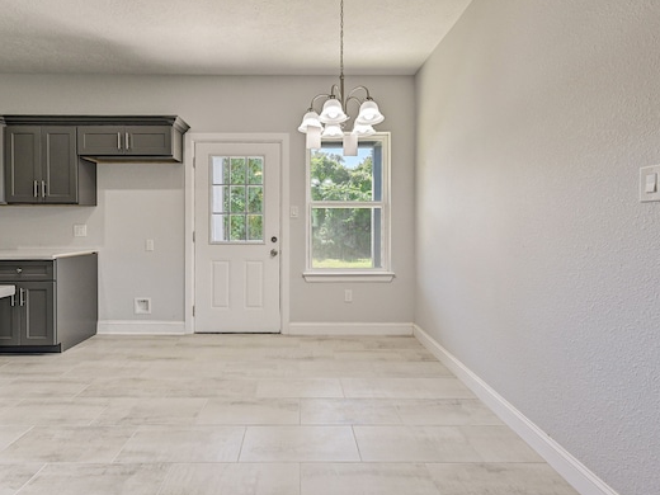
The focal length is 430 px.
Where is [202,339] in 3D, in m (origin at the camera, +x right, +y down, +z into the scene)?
(-1.29, 0.93, 4.23)

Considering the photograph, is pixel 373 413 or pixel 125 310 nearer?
pixel 373 413

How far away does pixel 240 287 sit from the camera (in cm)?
445

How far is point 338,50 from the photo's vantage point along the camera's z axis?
3.79m

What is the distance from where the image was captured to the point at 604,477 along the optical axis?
1.76 m

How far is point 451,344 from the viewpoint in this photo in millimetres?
3477

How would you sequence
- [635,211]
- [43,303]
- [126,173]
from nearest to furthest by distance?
[635,211], [43,303], [126,173]

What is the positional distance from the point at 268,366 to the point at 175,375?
2.38ft

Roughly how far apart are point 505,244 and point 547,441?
1.05 metres

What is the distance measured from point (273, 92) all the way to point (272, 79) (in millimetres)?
131

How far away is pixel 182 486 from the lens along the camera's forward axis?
1830 mm

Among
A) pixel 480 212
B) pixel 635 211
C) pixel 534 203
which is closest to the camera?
pixel 635 211

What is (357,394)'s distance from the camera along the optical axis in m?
2.91

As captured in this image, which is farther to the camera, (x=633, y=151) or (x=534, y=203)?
(x=534, y=203)

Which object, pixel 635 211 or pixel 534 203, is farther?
pixel 534 203

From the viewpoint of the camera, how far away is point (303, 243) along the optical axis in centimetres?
449

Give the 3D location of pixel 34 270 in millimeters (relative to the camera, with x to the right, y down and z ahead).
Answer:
(-2568, 205, 3549)

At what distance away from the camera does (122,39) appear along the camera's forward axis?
137 inches

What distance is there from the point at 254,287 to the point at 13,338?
2.20 metres

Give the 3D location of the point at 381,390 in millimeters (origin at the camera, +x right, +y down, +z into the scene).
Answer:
(351, 992, 2995)

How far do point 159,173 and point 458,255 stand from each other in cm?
305

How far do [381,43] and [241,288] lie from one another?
270 centimetres

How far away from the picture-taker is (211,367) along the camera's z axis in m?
3.40
